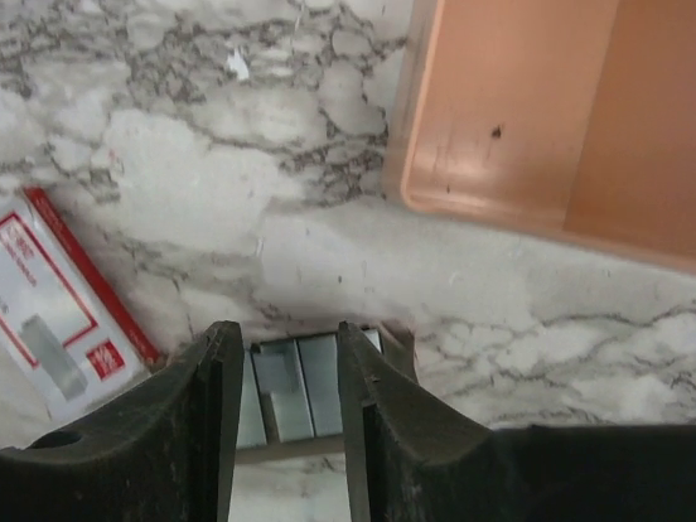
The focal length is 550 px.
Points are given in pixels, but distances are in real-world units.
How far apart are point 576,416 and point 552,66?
0.12 meters

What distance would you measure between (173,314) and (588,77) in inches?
6.00

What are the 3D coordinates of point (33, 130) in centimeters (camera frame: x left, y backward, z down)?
(10.1, -16.8, -4.2)

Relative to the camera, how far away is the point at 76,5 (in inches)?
6.39

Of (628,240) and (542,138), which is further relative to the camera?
(542,138)

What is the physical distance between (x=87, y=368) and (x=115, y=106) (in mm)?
83

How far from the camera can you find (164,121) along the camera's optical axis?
170 millimetres

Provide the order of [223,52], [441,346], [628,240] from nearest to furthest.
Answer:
[628,240] → [223,52] → [441,346]

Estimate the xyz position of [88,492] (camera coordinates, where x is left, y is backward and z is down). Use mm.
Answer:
(23, -46, 20)

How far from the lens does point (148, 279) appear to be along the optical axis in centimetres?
17.8

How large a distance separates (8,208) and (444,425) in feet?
0.47

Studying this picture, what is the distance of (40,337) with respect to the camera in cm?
16.4

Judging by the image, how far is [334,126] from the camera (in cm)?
17.4

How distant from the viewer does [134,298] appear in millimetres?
179

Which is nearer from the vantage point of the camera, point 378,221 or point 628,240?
point 628,240

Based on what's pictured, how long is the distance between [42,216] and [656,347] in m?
0.21

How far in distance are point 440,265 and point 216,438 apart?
10.3 cm

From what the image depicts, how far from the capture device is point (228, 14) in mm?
166

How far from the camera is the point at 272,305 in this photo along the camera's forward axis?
7.19 inches

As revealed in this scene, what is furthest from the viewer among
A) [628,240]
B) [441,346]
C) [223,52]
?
[441,346]

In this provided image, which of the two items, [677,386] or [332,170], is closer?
[332,170]

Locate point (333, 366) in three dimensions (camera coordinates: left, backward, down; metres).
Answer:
(0.005, -0.182, 0.035)

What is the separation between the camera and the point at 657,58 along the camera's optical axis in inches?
5.73
